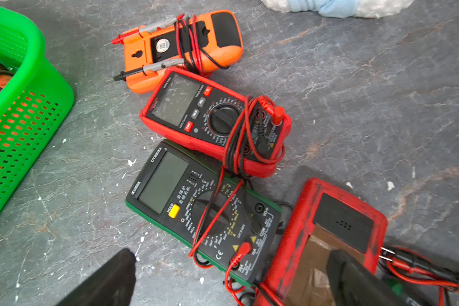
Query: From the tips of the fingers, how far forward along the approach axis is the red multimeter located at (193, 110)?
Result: 163 millimetres
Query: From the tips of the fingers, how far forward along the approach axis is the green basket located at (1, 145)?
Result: 134 millimetres
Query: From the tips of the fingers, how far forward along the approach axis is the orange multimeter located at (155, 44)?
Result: 249 millimetres
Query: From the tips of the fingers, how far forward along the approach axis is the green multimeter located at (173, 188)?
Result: 120 millimetres
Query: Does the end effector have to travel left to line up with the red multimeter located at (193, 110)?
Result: Yes
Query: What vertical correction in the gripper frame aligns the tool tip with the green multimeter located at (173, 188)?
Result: 57 millimetres down
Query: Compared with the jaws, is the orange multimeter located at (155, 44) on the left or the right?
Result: Left
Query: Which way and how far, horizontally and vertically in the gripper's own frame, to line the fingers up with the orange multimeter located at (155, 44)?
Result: 116 millimetres to the left / 77 millimetres up
